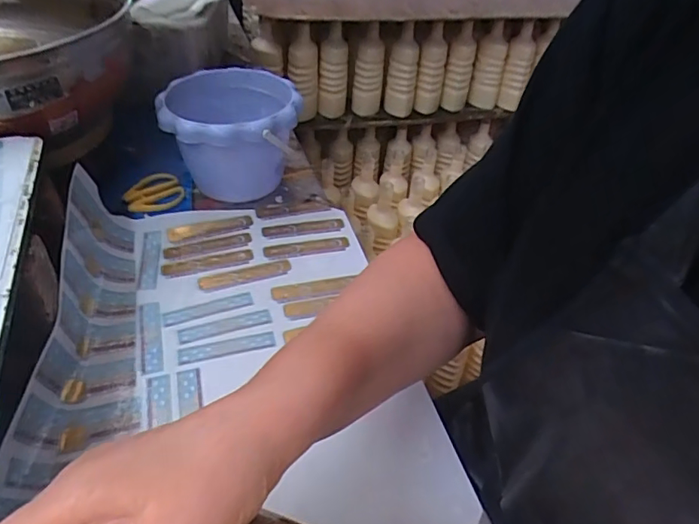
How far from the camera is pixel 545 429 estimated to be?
261 millimetres

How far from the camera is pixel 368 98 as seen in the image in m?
1.380

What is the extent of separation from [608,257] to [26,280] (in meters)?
0.362

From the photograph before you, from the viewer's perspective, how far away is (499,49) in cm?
139.2

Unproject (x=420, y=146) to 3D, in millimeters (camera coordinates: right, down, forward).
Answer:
(203, -327, 1481)

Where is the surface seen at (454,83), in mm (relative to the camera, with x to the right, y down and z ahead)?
(278, -474, 1387)

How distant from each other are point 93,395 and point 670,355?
40.0 cm

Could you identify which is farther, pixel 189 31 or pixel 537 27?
pixel 537 27

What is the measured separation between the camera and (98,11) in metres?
0.611

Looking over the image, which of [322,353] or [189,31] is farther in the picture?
[189,31]

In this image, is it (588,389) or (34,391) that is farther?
(34,391)

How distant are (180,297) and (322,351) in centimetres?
28.5

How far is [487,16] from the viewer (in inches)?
51.53

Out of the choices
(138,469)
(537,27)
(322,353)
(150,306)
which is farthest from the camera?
(537,27)

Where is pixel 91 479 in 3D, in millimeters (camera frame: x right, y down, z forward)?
(-98, 83, 199)

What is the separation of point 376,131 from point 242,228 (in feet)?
3.162

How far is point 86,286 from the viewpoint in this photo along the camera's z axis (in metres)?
0.466

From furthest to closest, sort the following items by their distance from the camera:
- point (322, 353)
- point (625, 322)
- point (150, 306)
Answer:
point (150, 306) → point (322, 353) → point (625, 322)

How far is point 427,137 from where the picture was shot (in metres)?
1.465

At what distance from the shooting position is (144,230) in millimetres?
562

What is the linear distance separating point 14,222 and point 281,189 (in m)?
0.312

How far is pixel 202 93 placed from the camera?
61.3cm

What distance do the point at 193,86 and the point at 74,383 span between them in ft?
1.167
